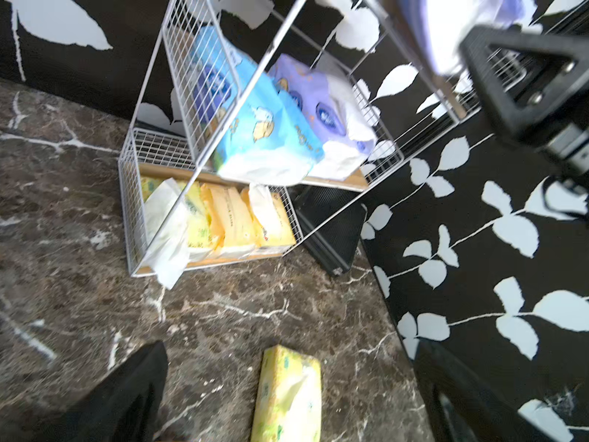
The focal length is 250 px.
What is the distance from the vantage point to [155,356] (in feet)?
0.296

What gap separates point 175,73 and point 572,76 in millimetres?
327

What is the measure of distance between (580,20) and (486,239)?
0.520 m

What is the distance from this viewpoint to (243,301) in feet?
1.506

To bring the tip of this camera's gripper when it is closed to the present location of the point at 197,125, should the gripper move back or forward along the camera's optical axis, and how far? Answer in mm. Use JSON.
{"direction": "forward", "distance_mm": 129}

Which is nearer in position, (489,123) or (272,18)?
(489,123)

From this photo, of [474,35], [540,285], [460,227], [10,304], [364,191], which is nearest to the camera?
[474,35]

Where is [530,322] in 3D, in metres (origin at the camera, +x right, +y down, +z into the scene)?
(0.561, 0.225, 0.592)

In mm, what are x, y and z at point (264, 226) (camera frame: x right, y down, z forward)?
(-58, 9, 481)

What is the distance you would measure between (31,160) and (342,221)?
2.050 feet

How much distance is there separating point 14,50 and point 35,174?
19.8 cm

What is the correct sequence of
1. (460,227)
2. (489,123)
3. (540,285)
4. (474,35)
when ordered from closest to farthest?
(474,35), (489,123), (540,285), (460,227)

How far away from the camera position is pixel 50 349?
277 mm

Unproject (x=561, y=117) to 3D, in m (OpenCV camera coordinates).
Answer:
(0.176, -0.064, 0.161)

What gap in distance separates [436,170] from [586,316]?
460 mm

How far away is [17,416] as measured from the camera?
24.4cm

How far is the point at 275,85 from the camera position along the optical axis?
0.956 feet

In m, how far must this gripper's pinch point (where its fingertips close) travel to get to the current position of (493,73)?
0.218

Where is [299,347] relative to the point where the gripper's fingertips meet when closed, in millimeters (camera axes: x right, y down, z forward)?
(8, 182, 392)

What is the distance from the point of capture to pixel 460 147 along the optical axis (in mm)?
739

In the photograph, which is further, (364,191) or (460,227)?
(460,227)

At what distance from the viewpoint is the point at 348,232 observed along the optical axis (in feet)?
2.266

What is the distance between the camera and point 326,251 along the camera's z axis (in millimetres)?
613

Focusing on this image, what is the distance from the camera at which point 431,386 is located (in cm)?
8.6

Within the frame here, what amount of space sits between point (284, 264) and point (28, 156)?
1.475 feet

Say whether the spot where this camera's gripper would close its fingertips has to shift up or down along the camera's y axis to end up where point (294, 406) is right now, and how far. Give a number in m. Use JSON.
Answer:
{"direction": "down", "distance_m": 0.204}

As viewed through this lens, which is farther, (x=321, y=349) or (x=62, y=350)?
(x=321, y=349)
